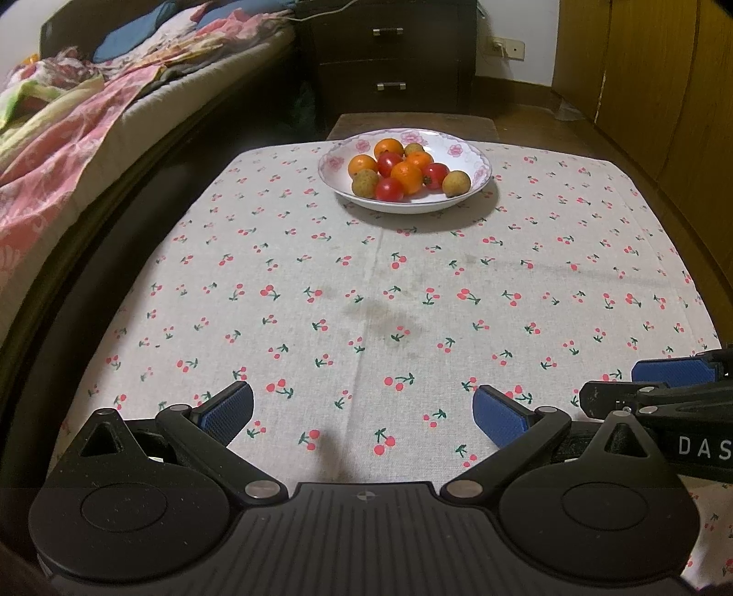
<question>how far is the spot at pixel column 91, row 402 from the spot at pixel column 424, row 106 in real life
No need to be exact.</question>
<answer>117 cm</answer>
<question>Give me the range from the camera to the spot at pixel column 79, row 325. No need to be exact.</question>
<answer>24 cm</answer>
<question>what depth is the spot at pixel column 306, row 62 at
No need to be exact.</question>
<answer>89 cm</answer>
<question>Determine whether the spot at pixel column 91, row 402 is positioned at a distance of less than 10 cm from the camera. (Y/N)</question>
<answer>N</answer>
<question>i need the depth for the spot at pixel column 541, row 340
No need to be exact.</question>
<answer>23 cm</answer>
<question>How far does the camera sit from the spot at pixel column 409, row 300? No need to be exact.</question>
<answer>26 cm</answer>
